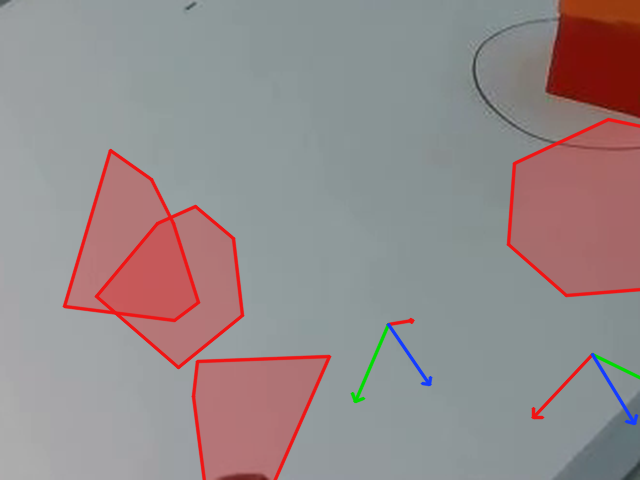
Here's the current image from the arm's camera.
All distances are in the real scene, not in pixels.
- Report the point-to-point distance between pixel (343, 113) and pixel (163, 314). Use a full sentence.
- Pixel (163, 314) lies at a distance from pixel (343, 113) of about 13.2 cm.
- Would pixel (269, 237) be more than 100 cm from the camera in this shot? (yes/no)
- no
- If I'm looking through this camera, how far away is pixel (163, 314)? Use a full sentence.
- Pixel (163, 314) has a depth from the camera of 47.0 cm.
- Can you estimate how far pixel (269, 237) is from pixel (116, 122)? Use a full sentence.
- Measured point to point, pixel (116, 122) and pixel (269, 237) are 10.2 cm apart.
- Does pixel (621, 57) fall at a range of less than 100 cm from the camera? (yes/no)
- yes
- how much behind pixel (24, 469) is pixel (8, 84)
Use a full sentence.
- Subtracting the depth of pixel (24, 469) from that of pixel (8, 84) gives 13.3 cm.
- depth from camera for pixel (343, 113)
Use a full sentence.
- Pixel (343, 113) appears at a camera distance of 53.7 cm.
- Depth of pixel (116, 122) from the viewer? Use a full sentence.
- Relative to the camera, pixel (116, 122) sits at a depth of 54.2 cm.
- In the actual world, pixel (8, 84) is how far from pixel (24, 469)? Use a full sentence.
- The distance separating pixel (8, 84) and pixel (24, 469) is roughly 20.9 cm.
